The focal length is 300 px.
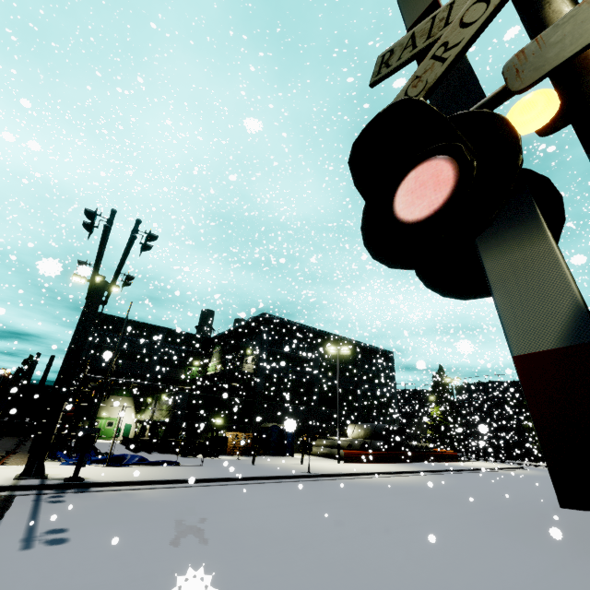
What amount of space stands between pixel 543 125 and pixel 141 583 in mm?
8091

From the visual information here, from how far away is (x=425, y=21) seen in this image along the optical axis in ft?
6.38

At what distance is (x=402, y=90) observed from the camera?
187 centimetres

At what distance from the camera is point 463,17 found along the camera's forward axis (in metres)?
1.62

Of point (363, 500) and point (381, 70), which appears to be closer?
point (381, 70)

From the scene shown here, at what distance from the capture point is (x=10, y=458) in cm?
1619

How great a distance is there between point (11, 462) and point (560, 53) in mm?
23487

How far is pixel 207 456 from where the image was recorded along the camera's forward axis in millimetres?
23922

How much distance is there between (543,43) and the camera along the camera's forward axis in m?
1.21

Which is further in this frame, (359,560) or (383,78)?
(359,560)

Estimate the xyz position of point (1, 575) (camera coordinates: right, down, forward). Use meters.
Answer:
(-5.19, 4.96, 5.21)

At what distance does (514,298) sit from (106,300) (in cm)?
1703

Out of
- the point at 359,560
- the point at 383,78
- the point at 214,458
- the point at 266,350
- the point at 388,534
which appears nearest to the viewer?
the point at 383,78

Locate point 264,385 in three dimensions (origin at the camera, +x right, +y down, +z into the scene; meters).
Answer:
(-3.43, 10.08, 32.75)

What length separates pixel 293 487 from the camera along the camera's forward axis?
49.0 ft

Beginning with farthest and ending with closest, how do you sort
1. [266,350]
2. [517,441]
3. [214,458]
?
[517,441]
[266,350]
[214,458]

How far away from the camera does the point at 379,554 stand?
723 cm

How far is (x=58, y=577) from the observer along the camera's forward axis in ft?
17.3

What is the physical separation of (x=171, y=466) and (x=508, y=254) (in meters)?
20.5

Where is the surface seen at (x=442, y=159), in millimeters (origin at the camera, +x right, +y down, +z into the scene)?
(663, -609, 1331)

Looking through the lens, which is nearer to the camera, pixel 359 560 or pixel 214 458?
pixel 359 560

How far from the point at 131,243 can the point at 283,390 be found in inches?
1089

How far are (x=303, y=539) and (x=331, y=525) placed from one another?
5.69 ft
